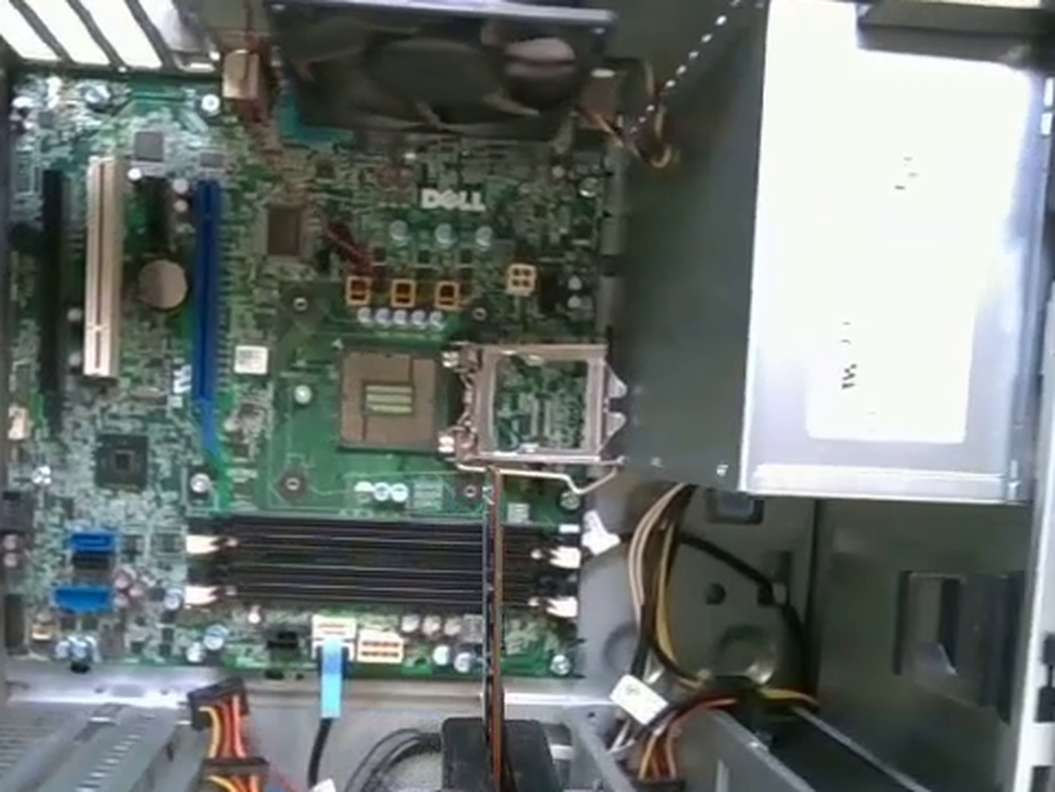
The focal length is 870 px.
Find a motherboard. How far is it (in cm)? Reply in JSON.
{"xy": [286, 325], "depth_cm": 36.0}
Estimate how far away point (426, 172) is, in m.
0.36
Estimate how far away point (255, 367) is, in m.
0.36
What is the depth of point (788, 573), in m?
0.39
